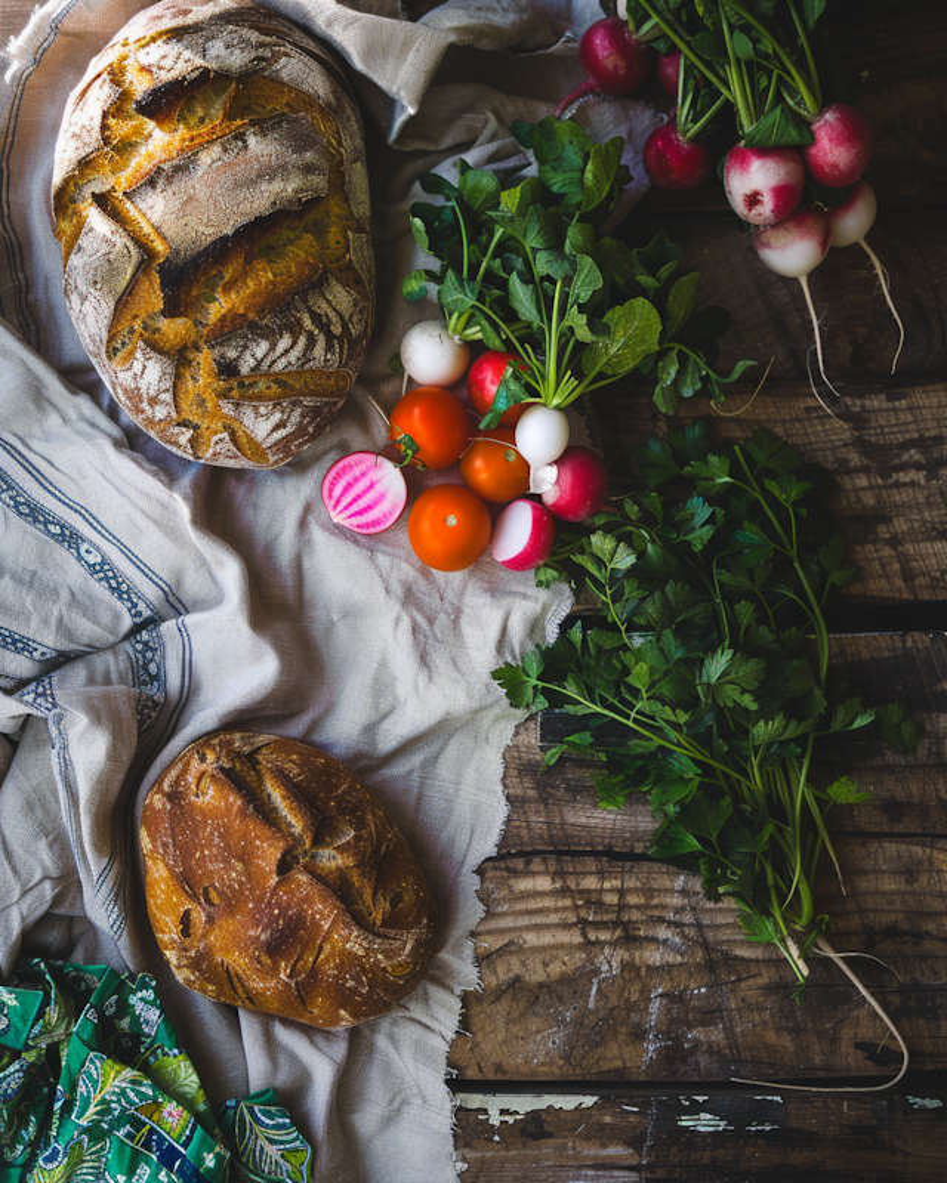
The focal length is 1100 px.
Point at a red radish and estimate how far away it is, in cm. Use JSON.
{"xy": [799, 260], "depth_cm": 56.2}
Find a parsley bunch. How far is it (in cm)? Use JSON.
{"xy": [716, 672], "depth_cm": 51.2}
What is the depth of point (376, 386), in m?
0.593
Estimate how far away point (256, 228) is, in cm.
50.8
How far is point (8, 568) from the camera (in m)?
0.564
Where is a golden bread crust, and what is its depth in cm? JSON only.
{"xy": [283, 883], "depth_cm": 52.8}
